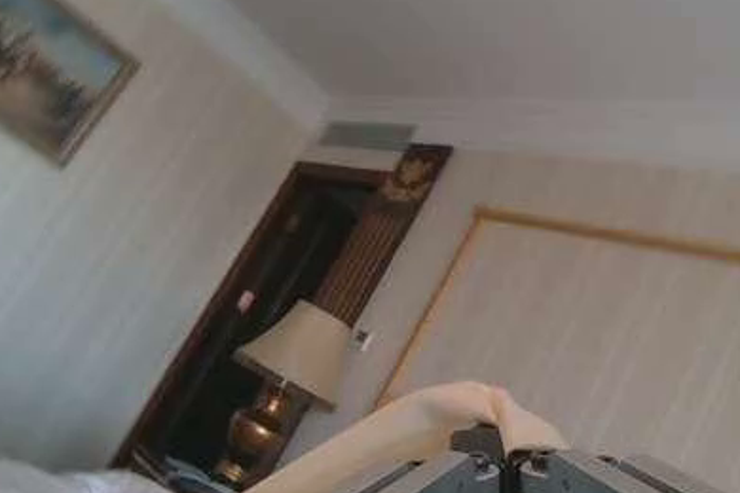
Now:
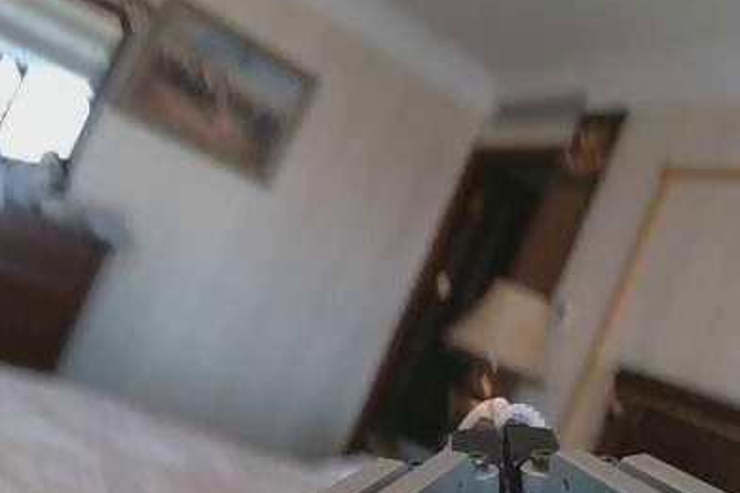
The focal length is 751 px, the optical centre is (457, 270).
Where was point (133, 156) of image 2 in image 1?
out of view
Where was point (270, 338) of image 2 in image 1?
[39, 334]
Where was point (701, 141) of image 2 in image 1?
[515, 187]
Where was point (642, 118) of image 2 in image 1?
[465, 158]
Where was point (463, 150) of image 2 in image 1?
[286, 163]
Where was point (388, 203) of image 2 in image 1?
[197, 206]
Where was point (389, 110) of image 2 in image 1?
[212, 110]
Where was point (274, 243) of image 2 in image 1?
[59, 230]
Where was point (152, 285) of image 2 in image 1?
out of view
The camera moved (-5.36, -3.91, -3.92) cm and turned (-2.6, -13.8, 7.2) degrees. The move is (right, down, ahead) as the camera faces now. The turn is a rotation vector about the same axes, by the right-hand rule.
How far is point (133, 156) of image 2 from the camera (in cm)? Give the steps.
Same point in image 1: out of view, so can't triangulate
Depth: about 340.2 cm
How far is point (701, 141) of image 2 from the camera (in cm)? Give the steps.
Same point in image 1: (515, 187)
Lens distortion: small
Corrected for the turn = (515, 187) rotated by (2.6, 13.8, -7.2) degrees = (691, 129)
Parallax in y = 129 - 141 = -12 px
Pixels from centre = 129 - 270 = -141 px
Depth = (focal length * move down - pixels from centre * move ahead) / parallax = (751 * (-3.91) - (-141) * (-3.92)) / (-12) = (-2936.41 - 552.72) / (-12) = -3489.13 / (-12) = 290.8 cm
